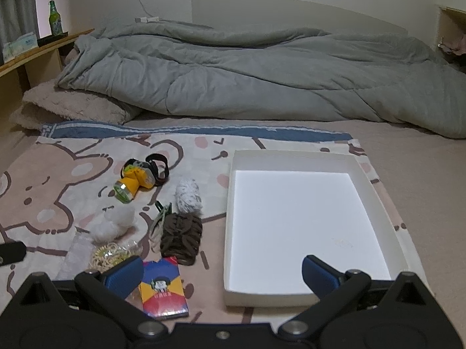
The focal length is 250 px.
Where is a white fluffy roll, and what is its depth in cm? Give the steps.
Position in the image: (188, 194)
Opposite edges: (175, 199), (200, 196)
Size in the image = √((200 − 175)² + (199 − 196)²) = 25 px
Physical size ≈ 4.6 cm
Depth = focal length × physical size ÷ size in the image = 250 × 4.6 ÷ 25 = 46.0 cm
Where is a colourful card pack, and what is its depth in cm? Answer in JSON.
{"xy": [163, 289], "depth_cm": 32.0}
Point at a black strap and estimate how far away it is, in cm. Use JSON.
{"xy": [164, 174], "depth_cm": 54.7}
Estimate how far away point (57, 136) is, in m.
0.650
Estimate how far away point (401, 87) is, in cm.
67.8
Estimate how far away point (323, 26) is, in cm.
94.8
